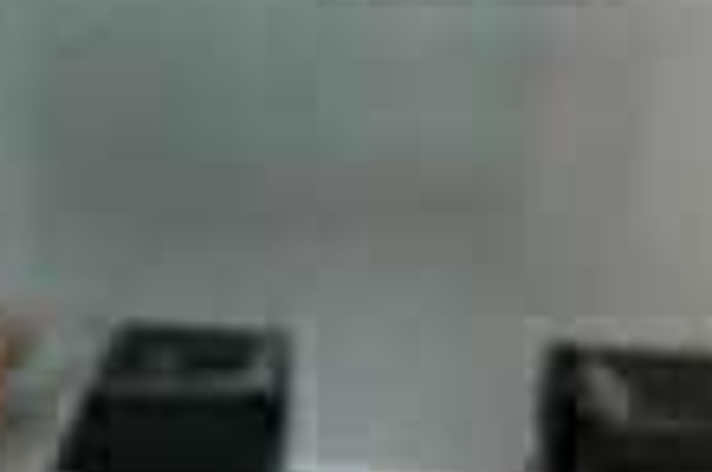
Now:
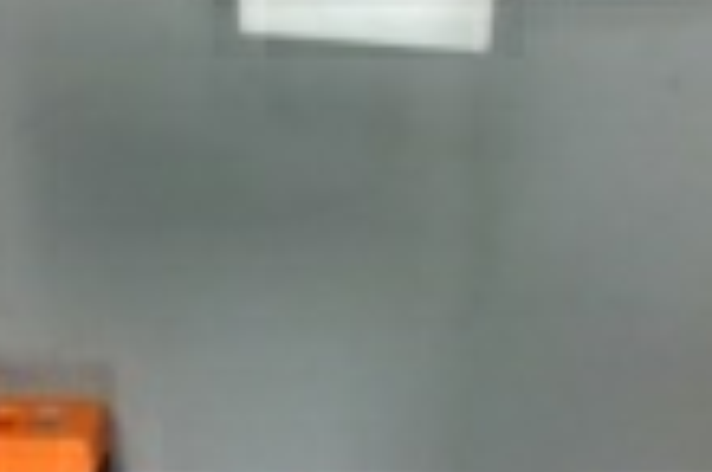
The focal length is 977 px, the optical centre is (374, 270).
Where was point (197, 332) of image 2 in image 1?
[247, 294]
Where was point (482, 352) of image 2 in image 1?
[555, 332]
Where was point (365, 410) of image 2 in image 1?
[423, 388]
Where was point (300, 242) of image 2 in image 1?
[365, 201]
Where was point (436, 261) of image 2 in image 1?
[512, 230]
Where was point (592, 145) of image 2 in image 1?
[696, 108]
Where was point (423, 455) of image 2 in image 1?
[483, 441]
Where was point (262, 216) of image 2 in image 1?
[324, 171]
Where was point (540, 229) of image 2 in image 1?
[630, 200]
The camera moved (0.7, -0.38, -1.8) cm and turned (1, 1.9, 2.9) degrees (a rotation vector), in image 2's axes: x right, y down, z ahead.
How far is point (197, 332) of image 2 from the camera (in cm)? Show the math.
Same point in image 1: (247, 294)
Lens distortion: small
Corrected for the turn = (247, 294) rotated by (-1, -1.9, -2.9) degrees = (216, 318)
Parallax in x = 216 - 197 = 19 px
Pixels from centre = 216 - 374 = -158 px
Depth = (focal length × move right - pixels from centre × move ahead) / parallax = (977 × 0.7 - (-158) × (-1.8)) / 19 = (683.9 - 284.4) / 19 = 399.5 / 19 = 21.0 cm
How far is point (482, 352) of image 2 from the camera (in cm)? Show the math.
Same point in image 1: (555, 332)
Lens distortion: small
Corrected for the turn = (555, 332) rotated by (-1, -1.9, -2.9) degrees = (525, 340)
Parallax in x = 525 - 482 = 43 px
Pixels from centre = 525 - 374 = 151 px
Depth = (focal length × move right - pixels from centre × move ahead) / parallax = (977 × 0.7 - 151 × (-1.8)) / 43 = (683.9 - (-271.8)) / 43 = 955.7 / 43 = 22.2 cm
